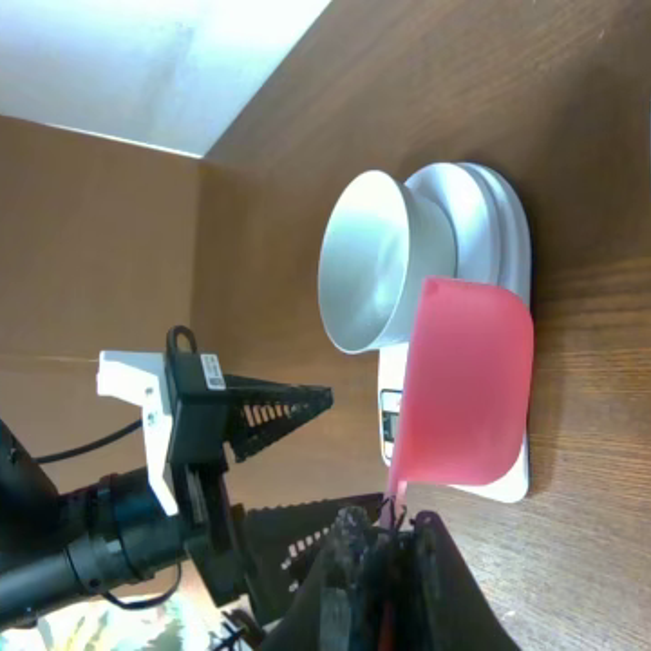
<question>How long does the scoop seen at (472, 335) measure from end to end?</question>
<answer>Roughly 38 mm</answer>
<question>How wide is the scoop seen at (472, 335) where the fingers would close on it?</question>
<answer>Roughly 23 mm</answer>
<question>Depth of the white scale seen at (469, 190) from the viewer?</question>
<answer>Roughly 373 mm</answer>
